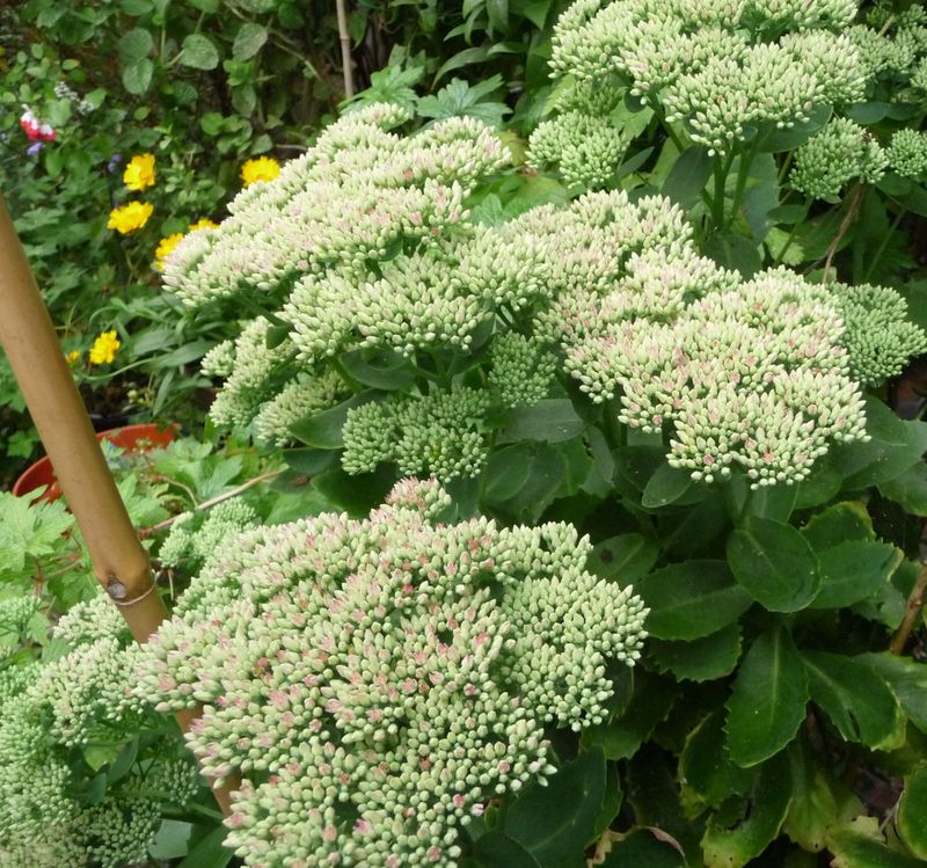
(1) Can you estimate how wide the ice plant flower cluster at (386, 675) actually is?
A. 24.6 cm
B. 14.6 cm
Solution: B.
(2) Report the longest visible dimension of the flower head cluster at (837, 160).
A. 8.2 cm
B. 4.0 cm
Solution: B.
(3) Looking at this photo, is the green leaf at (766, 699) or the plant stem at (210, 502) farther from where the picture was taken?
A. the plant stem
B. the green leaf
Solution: A.
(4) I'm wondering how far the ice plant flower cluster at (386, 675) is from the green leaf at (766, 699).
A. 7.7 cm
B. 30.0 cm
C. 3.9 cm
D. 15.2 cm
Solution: D.
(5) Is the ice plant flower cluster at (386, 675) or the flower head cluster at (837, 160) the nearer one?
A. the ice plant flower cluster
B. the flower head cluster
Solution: A.
